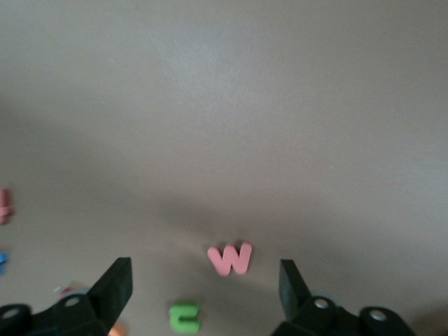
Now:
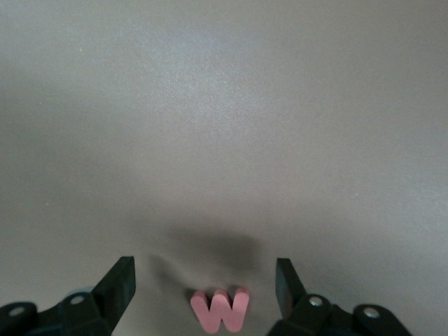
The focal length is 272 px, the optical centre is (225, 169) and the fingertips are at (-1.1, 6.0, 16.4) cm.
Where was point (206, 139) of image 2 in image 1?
[215, 129]
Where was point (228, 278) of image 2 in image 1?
[235, 234]
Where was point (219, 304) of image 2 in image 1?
[229, 254]
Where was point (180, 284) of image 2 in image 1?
[198, 241]
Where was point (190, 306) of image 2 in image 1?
[207, 256]
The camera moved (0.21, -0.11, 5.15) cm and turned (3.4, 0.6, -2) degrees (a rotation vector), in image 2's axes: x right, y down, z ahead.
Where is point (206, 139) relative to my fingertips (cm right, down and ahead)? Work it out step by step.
Same point in image 1: (215, 129)
Lens distortion: small
Corrected for the turn = (215, 129) rotated by (-3.4, -0.6, 2) degrees = (213, 145)
Disparity in x = 213 - 206 = 7 px, too small to triangulate
Estimated depth ≈ 17.1 cm
Right of the camera = (x - centre x) × depth / focal length = (206 - 225) × 17.1 / 272 = -1.2 cm
Down from the camera = (y - centre y) × depth / focal length = (139 - 169) × 17.1 / 272 = -1.9 cm
From the fingertips = (right, down, depth) - fingertips = (-1.2, -1.9, 17.1) - (-1.1, 6.0, 16.4) = (-0.1, -7.9, 0.7) cm
Would closing now pinch that exact spot? no
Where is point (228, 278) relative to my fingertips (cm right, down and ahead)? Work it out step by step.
Same point in image 1: (235, 234)
Lens distortion: small
Corrected for the turn = (235, 234) rotated by (-3.4, -0.6, 2) degrees = (230, 252)
Disparity in y = 252 - 278 = -26 px
Pixels from centre = 252 - 169 = 83 px
Depth = (focal length × move down - pixels from centre × move ahead) / disparity = (272 × (-0.11) - 83 × 5.15) / (-26) = (-29.92 - 427.45) / (-26) = -457.37 / (-26) = 17.6 cm
Right of the camera = (x - centre x) × depth / focal length = (228 - 225) × 17.6 / 272 = 0.2 cm
Down from the camera = (y - centre y) × depth / focal length = (278 - 169) × 17.6 / 272 = 7.1 cm
From the fingertips = (right, down, depth) - fingertips = (0.2, 7.1, 17.6) - (-1.1, 6.0, 16.4) = (1.3, 1.1, 1.2) cm
Would closing now pinch that exact spot? maybe
